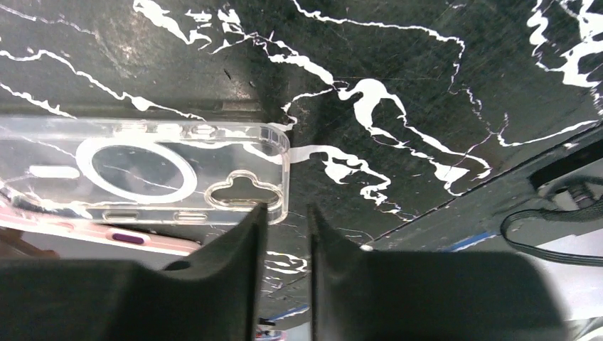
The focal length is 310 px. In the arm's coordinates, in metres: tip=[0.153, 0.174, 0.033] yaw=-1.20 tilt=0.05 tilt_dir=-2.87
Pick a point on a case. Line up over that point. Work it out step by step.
Case: pixel (105, 170)
Going straight down, the gripper lands at: (286, 173)
Gap right in the image ≈ -0.094 m
Gap up in the image ≈ 0.004 m
Image right, in the arm's axes = (cos(yaw), sin(yaw)) = (cos(-1.20), sin(-1.20)) = (0.362, -0.932)
Image up, in the arm's axes = (-sin(yaw), cos(yaw)) = (0.932, 0.362)
Move = gap right × image right + gap up × image up = -0.094 × (0.362, -0.932) + 0.004 × (0.932, 0.362) = (-0.030, 0.089) m
Goal = tip + move = (0.153, 0.174) + (-0.030, 0.089) = (0.123, 0.263) m
Distance to move = √((-0.030)² + 0.089²) = 0.094 m
Lined up to begin with (within 0.02 m)? 0.094 ≥ 0.02, so no
